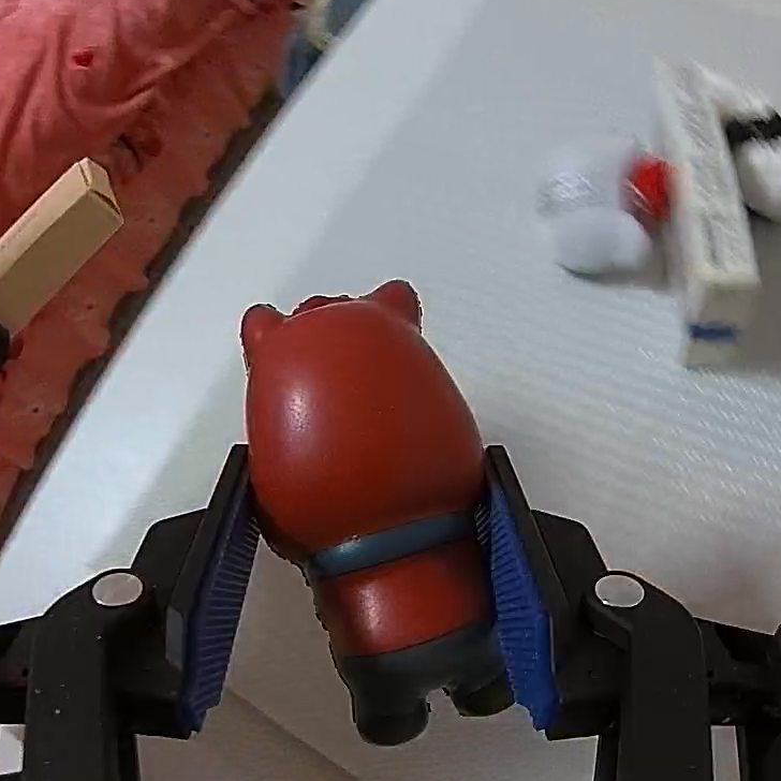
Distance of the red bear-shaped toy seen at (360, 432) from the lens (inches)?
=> 4 in
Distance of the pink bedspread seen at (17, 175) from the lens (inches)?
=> 39 in
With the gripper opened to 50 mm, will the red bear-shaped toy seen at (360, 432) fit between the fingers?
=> yes
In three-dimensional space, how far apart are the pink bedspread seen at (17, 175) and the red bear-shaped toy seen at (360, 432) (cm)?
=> 108 cm
